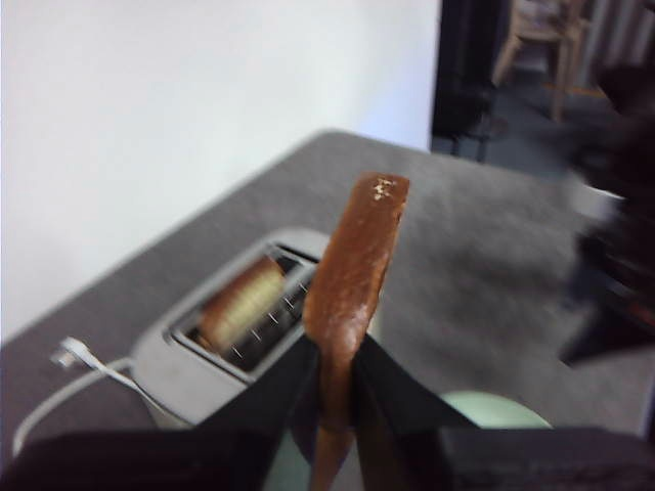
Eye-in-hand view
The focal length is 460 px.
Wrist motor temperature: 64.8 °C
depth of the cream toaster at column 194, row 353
42.3 cm.
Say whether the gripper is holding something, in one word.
Yes
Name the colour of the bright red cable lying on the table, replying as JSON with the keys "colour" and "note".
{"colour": "white", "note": "The cable on the table is white, not bright red."}
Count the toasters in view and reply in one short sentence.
There is one toaster.
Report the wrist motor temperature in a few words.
It is 64.8 °C.
